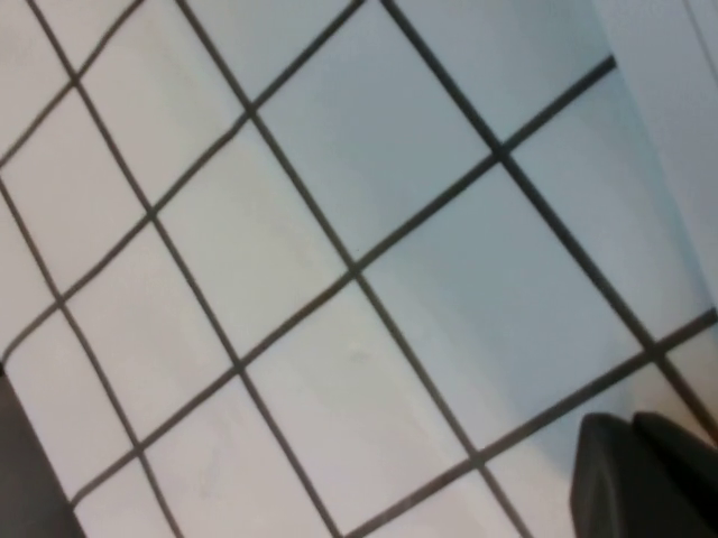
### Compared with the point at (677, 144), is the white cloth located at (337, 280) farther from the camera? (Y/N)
Y.

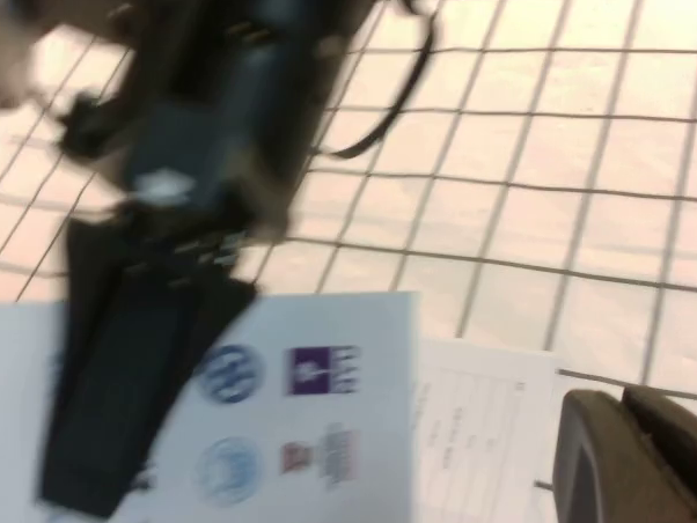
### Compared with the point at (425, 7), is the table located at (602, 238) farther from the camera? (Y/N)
N.

